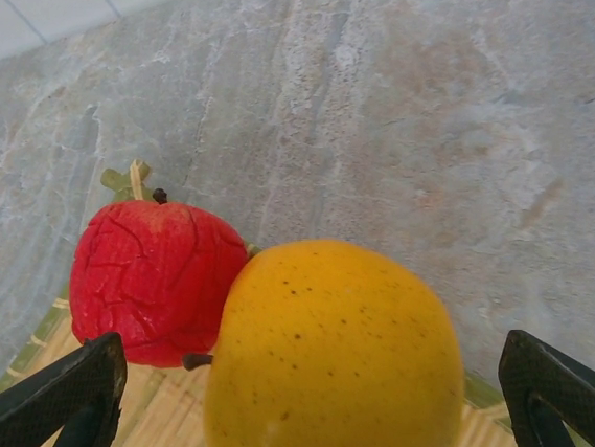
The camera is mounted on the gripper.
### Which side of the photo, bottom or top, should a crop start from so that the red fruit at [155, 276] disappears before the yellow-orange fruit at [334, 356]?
Top.

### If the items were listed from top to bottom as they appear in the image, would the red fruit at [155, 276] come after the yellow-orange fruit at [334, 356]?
No.

